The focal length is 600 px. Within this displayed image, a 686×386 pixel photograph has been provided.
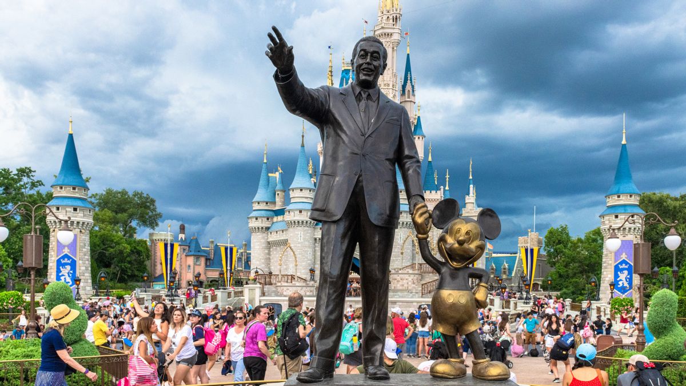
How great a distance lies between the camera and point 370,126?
177 inches

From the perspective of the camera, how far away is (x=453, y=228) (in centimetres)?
436

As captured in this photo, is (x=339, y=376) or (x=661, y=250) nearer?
(x=339, y=376)

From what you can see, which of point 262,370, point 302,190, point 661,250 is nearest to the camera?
point 262,370

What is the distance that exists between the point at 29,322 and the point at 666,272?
3218 cm

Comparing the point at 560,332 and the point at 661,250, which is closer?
the point at 560,332

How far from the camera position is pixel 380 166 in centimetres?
442

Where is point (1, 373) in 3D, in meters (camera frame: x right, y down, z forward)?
(-4.38, 2.31, 7.68)

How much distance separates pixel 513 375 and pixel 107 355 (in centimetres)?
478

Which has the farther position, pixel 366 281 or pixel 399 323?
pixel 399 323

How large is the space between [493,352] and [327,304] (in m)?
8.21

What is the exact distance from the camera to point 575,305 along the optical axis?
3403 centimetres

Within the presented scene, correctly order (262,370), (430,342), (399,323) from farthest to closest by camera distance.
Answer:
(430,342)
(399,323)
(262,370)

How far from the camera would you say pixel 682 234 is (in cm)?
4112

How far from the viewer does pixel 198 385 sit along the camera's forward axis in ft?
16.5

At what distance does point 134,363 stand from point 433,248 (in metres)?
50.6

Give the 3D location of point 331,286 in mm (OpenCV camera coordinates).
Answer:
(-80, 665, 4270)

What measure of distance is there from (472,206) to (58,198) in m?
45.4

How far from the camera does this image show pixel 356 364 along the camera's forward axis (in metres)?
6.84

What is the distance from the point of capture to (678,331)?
804 cm

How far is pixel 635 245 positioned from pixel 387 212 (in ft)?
29.6

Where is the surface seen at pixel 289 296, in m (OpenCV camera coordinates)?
(-0.68, 1.32, 7.65)

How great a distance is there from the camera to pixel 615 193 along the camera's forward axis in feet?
144
